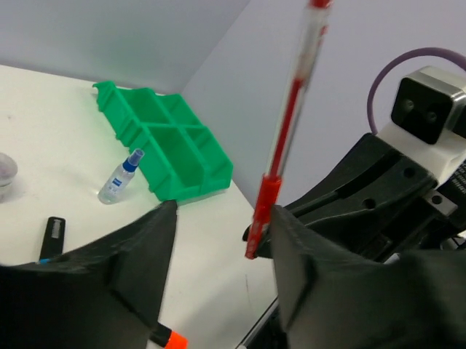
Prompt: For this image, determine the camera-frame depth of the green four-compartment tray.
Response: 0.695 m

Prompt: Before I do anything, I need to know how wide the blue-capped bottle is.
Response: 0.030 m

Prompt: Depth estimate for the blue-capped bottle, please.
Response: 0.477 m

